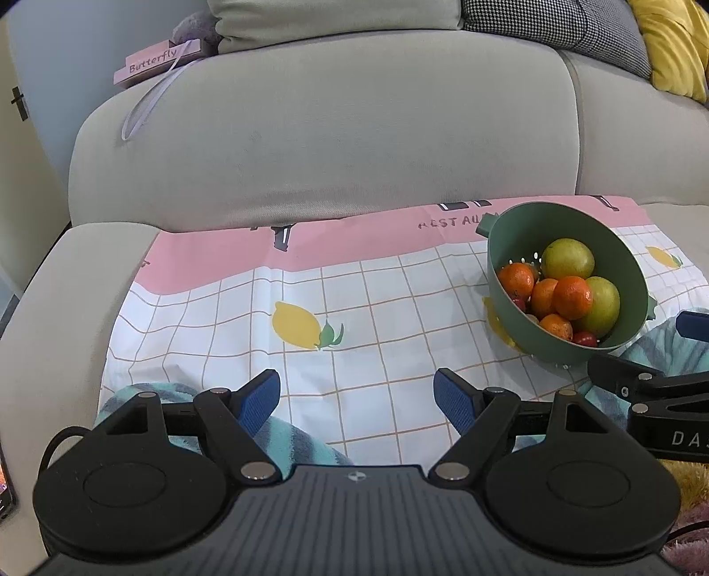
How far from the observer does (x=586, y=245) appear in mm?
328

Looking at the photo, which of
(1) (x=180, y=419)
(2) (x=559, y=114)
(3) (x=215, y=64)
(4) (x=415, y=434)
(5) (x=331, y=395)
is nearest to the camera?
(1) (x=180, y=419)

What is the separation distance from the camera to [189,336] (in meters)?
0.336

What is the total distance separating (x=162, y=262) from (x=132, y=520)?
472 mm

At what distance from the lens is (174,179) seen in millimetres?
449

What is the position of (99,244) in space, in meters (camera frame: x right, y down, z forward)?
(-0.415, -0.080, 0.416)

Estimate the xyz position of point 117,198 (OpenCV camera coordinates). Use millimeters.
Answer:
(-416, -168, 451)

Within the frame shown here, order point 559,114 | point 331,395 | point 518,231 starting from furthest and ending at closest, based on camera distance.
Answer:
point 559,114
point 518,231
point 331,395

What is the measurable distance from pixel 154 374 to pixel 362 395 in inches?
8.44

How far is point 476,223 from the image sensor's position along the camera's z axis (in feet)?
1.436

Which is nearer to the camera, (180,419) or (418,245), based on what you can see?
(180,419)

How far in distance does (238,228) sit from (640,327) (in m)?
0.547

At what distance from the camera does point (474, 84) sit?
1.363 feet

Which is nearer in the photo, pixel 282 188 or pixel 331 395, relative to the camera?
pixel 331 395

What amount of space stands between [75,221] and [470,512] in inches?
28.78

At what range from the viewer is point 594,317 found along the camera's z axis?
277mm

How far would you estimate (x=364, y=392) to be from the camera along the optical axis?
30.0cm

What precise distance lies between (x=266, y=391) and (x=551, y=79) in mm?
627

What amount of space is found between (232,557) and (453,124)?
20.86 inches

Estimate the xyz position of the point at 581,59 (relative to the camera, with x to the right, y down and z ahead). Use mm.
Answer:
(437, -456, 403)

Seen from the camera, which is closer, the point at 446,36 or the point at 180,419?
the point at 180,419

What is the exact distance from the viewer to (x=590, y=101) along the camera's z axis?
0.420m

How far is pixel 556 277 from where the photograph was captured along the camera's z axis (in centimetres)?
32.9
